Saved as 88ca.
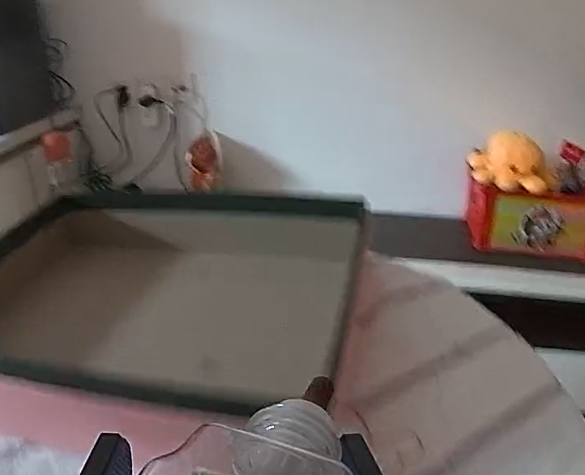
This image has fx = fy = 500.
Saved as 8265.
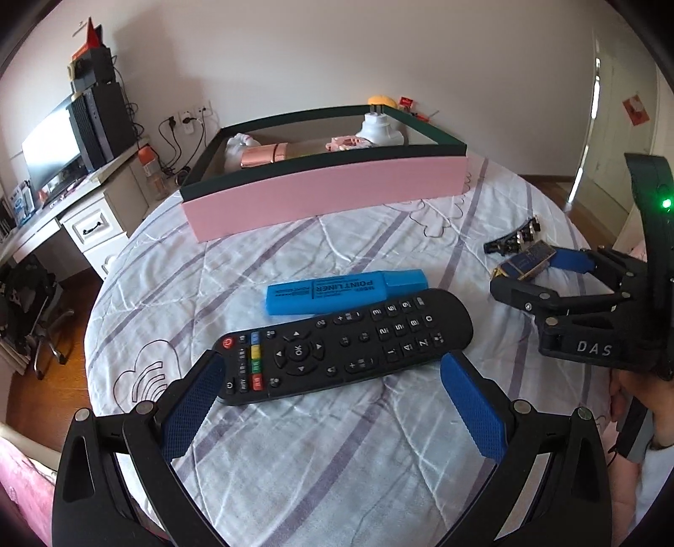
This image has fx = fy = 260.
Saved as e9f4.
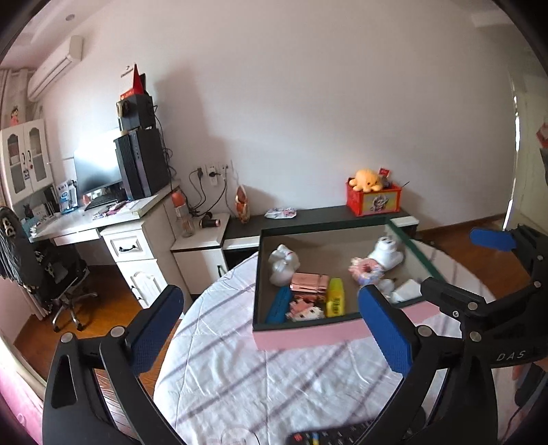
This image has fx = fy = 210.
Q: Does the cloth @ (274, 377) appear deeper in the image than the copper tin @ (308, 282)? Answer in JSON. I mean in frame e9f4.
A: {"value": false}
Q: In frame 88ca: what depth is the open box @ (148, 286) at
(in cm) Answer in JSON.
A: {"value_cm": 37.5}
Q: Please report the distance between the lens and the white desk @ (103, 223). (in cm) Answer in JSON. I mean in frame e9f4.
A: {"value_cm": 81.8}
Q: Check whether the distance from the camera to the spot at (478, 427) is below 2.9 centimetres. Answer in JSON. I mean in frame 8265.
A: {"value": false}
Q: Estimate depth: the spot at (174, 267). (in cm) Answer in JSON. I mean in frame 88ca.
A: {"value_cm": 40.3}
